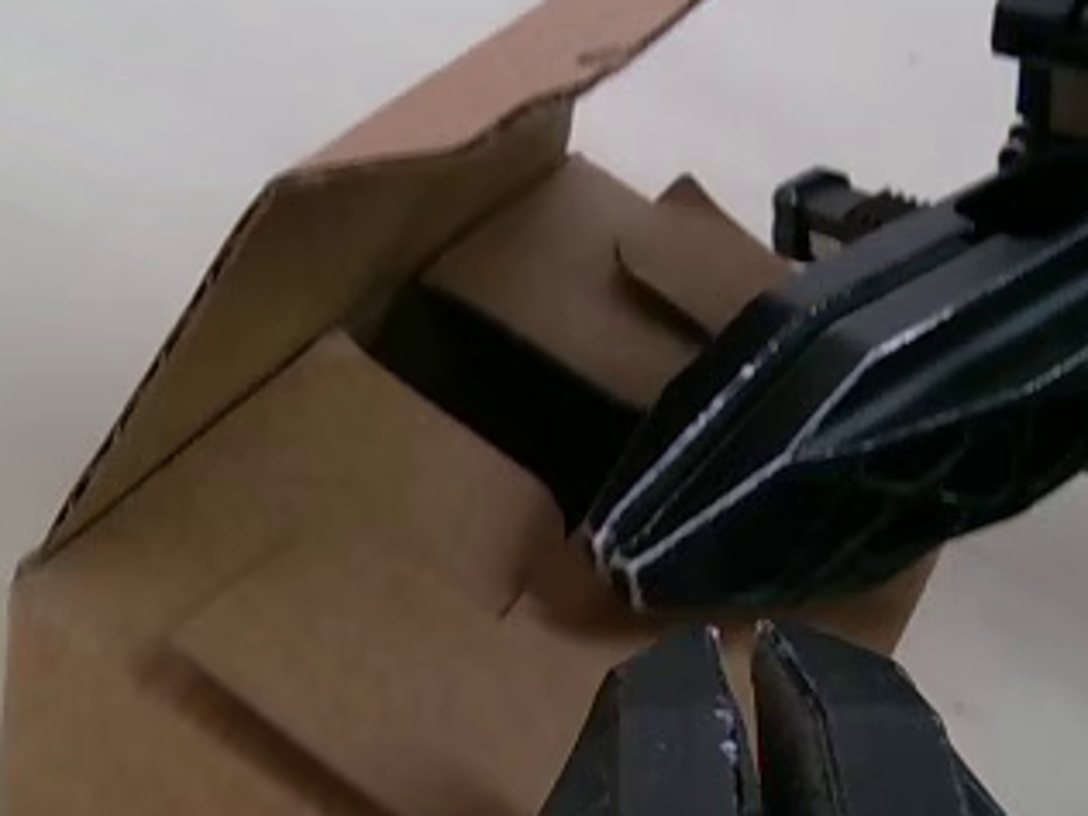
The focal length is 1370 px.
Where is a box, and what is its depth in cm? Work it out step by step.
Location: (263, 769)
Opposite edges: (128, 400), (625, 611)
Size in pixels = √((625 - 128)² + (611 - 400)²) = 540 px
Actual size ≈ 4.7 cm
Depth = focal length · actual size / size in pixels = 1370 · 4.7 / 540 = 11.9 cm
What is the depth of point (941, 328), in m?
0.125
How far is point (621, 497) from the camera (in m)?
0.121
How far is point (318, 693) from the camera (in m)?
0.113
